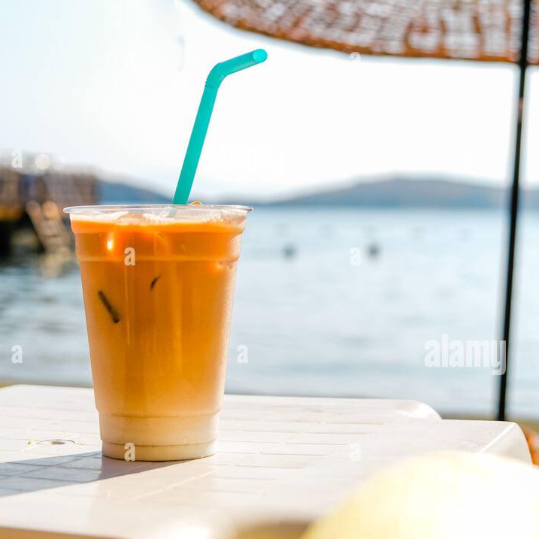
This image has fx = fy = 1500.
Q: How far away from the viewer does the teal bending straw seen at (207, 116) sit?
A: Roughly 0.700 meters from the viewpoint.
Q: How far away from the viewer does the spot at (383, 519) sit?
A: Roughly 0.562 meters from the viewpoint.
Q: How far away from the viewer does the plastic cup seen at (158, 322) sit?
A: Roughly 0.691 meters from the viewpoint.
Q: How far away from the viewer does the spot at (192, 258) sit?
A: Roughly 0.696 meters from the viewpoint.
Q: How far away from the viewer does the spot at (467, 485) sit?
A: Roughly 0.564 meters from the viewpoint.
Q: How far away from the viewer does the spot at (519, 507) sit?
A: Roughly 0.559 meters from the viewpoint.
